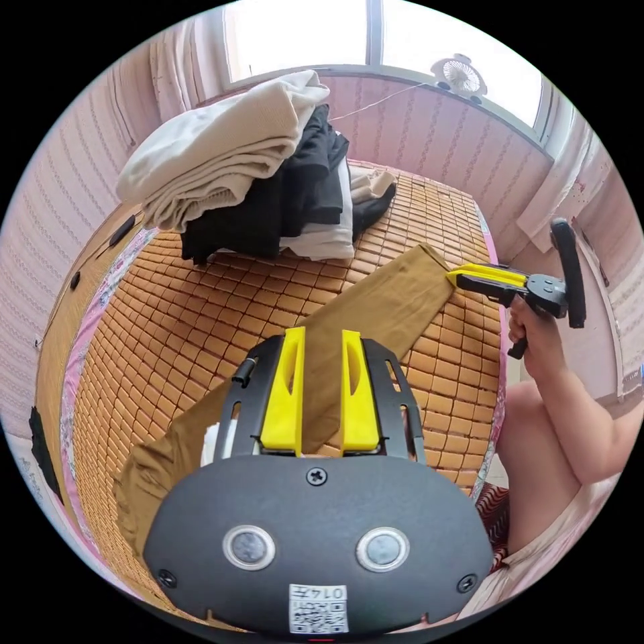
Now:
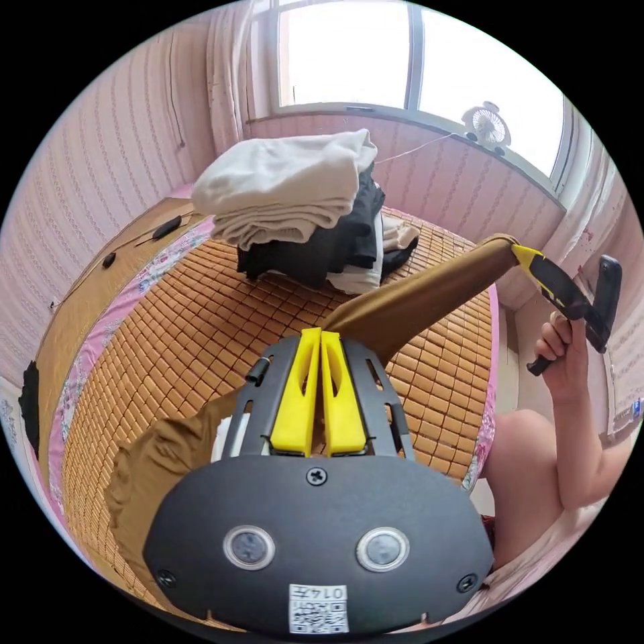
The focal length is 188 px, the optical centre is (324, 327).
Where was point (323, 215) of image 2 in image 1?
[256, 162]
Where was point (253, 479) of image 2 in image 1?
on the gripper
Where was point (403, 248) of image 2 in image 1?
[378, 197]
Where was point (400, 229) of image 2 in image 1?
[372, 177]
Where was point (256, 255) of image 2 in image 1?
[194, 234]
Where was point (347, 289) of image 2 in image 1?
[312, 254]
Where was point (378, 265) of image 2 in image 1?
[346, 217]
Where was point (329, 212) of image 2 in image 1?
[264, 157]
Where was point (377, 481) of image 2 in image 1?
on the gripper
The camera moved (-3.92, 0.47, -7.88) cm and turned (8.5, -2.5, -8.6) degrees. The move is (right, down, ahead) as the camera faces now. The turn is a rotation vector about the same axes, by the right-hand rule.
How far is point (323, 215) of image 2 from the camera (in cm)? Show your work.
In image 1: (256, 162)
Lens distortion: too large to triangulate
Estimated depth ≈ 26.2 cm
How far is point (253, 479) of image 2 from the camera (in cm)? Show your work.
In image 1: it moves with the camera, so can't triangulate
Estimated depth ≈ 4.2 cm
